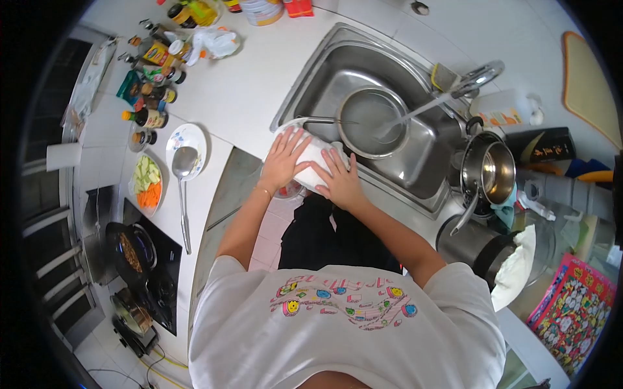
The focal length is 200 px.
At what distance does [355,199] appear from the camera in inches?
18.76

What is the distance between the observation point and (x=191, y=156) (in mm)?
507

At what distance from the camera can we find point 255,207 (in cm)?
40.6

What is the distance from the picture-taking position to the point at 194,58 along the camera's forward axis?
0.33 meters

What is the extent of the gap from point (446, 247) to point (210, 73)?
965 millimetres

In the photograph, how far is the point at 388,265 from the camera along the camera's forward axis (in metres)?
0.47

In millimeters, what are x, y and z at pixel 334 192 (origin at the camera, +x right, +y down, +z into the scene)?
(28, -21, 516)

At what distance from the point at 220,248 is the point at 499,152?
863mm

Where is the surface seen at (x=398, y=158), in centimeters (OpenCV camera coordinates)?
(33.1, -18.7, 83.2)

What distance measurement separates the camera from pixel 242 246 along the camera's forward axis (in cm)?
35.3

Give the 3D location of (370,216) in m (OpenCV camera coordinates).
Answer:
(0.104, 0.036, 0.436)

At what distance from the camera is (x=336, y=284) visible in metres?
0.29

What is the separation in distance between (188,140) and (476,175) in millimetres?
898

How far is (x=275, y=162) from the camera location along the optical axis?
1.625 ft

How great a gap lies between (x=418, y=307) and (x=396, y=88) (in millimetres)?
694

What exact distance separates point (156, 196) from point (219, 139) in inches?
12.28

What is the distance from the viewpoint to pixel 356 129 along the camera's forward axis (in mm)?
666

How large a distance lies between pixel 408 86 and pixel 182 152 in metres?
0.80
